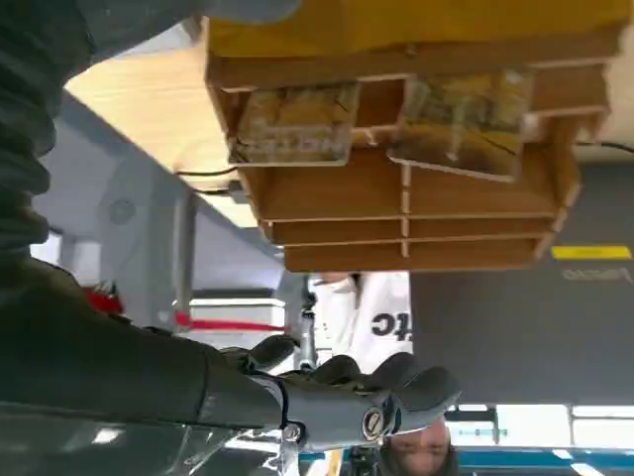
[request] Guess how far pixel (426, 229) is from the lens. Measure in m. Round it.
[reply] 0.30
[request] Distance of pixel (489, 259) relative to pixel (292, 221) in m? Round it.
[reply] 0.15
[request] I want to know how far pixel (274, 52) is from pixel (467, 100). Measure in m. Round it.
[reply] 0.10
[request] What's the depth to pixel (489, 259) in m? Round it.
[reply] 0.31
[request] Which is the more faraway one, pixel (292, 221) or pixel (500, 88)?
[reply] pixel (292, 221)
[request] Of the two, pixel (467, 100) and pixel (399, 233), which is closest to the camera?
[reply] pixel (467, 100)
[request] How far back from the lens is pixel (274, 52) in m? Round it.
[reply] 0.21
